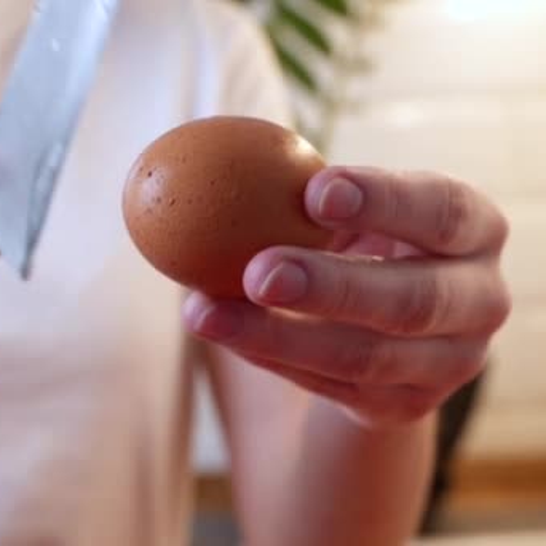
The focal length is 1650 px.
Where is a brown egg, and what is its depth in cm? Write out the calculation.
Position in the image: (221, 200)
Opposite edges: (130, 233), (323, 160)
Size in pixels = sqrt((323 - 130)^2 + (233 - 160)^2) = 206 px
True size: about 5.1 cm
Distance from the camera = focal length * true size / size in pixels = 1650 * 5.1 / 206 = 40.8 cm
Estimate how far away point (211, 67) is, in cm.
58.8
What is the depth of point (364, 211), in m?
0.39
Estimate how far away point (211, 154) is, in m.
0.40
